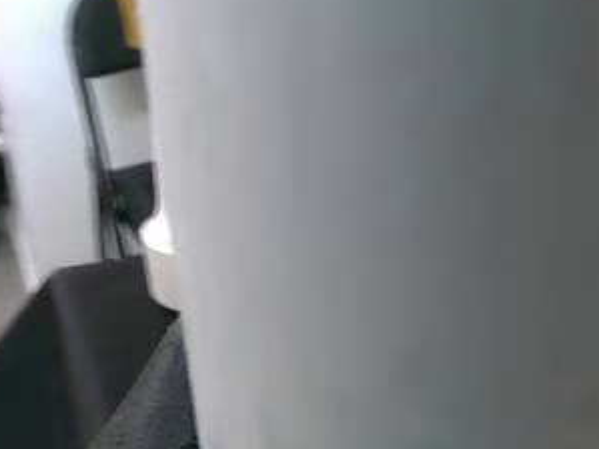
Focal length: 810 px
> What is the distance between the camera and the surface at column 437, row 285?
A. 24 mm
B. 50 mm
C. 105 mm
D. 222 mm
B. 50 mm
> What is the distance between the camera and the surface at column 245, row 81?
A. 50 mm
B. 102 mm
A. 50 mm
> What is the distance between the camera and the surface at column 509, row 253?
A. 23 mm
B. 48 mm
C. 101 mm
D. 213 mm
B. 48 mm
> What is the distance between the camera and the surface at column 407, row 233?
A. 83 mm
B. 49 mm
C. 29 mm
B. 49 mm
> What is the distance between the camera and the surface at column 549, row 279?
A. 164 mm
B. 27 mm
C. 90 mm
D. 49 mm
D. 49 mm
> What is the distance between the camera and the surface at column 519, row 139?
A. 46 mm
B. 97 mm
A. 46 mm
